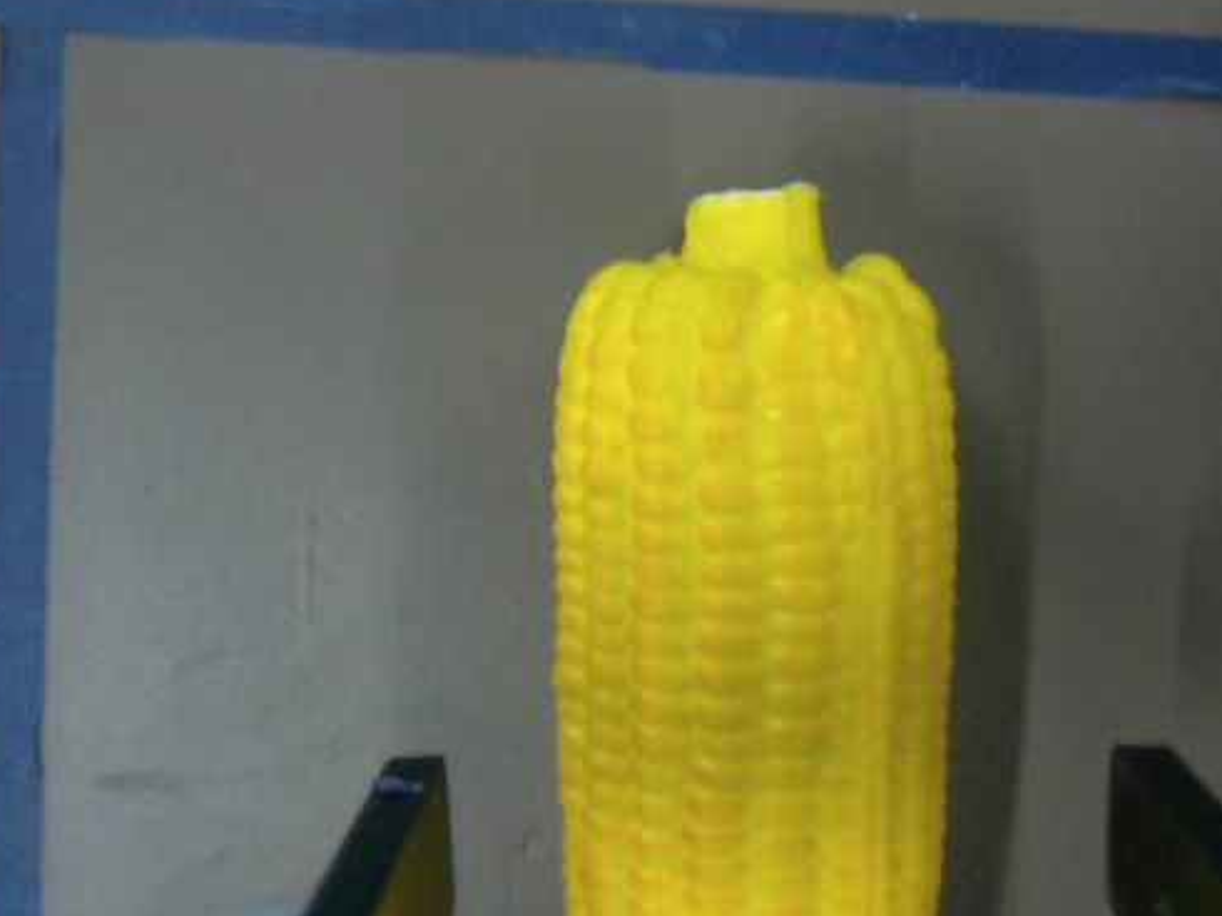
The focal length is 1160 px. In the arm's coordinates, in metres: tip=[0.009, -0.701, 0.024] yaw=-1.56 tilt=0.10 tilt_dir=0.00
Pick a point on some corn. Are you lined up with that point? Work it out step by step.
Corn: pixel (757, 479)
Spot straight below the gripper: (772, 785)
Offset right in the picture ≈ -0.003 m
Offset up in the picture ≈ 0.045 m
Picture right, in the arm's axes = (cos(yaw), sin(yaw)) = (cos(-1.56), sin(-1.56)) = (0.011, -1.000)
Picture up, in the arm's axes = (-sin(yaw), cos(yaw)) = (1.000, 0.011)
Move = offset right × picture right + offset up × picture up = -0.003 × (0.011, -1.000) + 0.045 × (1.000, 0.011) = (0.045, 0.003) m
Goal = tip + move = (0.009, -0.701) + (0.045, 0.003) = (0.054, -0.698) m
Length of the move = √(0.045² + 0.003²) = 0.045 m
Lined up (within 0.02 m)? 0.045 ≥ 0.02, so no
